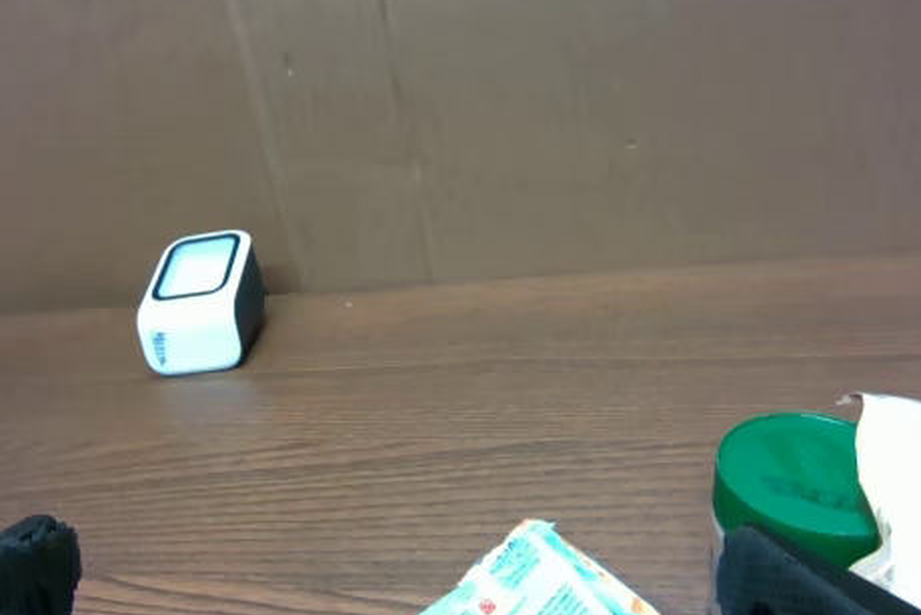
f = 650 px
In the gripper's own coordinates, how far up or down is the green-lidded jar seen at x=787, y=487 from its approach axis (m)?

0.077 m down

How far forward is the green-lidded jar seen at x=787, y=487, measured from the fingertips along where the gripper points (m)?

0.108 m

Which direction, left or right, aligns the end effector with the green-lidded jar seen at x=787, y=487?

Right

